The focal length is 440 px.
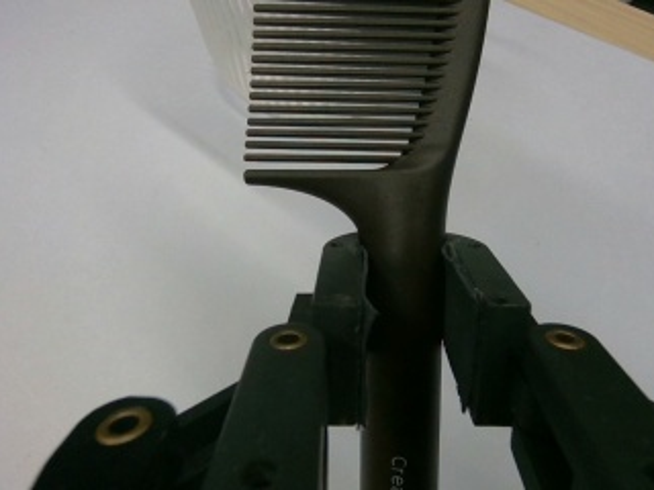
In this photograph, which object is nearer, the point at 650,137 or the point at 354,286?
the point at 354,286

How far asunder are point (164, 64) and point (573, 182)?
10.59 inches

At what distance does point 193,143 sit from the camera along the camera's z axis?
0.878 ft

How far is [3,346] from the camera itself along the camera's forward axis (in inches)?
8.35

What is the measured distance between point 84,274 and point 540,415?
0.735ft

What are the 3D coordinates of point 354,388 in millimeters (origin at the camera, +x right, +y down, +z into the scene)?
(4, 23, 70)

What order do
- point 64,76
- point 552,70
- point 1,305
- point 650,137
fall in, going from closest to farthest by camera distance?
point 1,305, point 650,137, point 552,70, point 64,76

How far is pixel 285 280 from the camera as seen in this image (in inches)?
8.62

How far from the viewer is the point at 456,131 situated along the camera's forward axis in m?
0.08

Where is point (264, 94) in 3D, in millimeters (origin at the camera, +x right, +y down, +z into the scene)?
(-11, -27, 79)

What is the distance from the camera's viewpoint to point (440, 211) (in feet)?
0.26

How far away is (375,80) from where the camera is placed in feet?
0.26

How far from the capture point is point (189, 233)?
236 millimetres

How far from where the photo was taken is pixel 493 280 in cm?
7.0

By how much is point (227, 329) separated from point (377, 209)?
147mm

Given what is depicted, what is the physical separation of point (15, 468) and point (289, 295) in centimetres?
12.7

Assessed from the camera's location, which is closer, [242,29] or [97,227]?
[242,29]

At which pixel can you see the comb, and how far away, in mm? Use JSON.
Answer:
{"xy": [413, 154], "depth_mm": 79}
